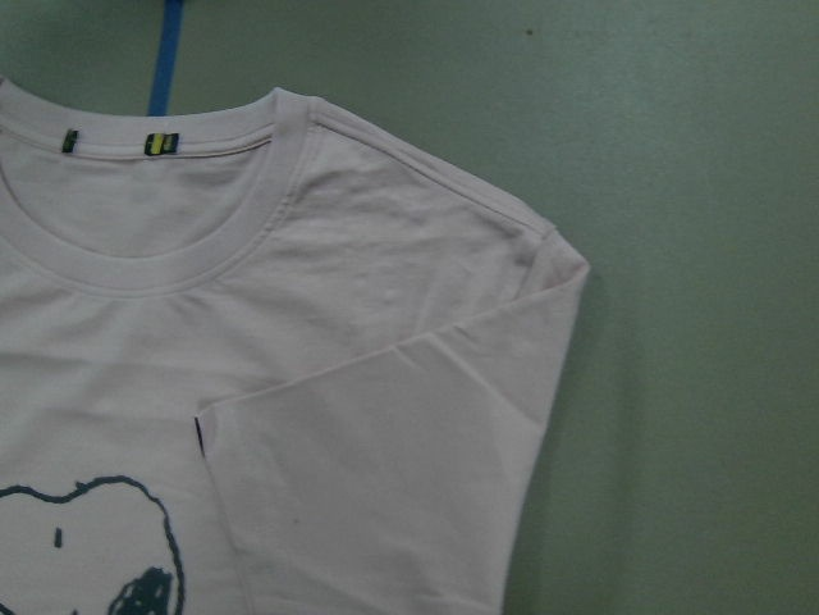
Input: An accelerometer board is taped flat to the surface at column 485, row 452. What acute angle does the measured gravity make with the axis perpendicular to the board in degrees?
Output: About 2°
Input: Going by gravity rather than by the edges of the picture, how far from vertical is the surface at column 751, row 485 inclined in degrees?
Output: About 90°
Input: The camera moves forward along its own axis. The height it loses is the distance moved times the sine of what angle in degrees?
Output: About 80°
